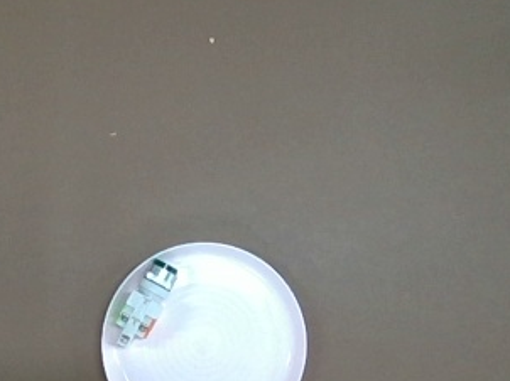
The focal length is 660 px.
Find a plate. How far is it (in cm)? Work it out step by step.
Pixel: (217, 371)
Edges: (102, 344), (306, 344)
Apparent size = 306 - 102 = 204 px
True size ≈ 18.5 cm
Distance from the camera = focal length * true size / apparent size = 660 * 18.5 / 204 = 59.9 cm
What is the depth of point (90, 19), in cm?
61.5
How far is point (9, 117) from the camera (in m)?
0.61
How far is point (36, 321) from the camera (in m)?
0.61
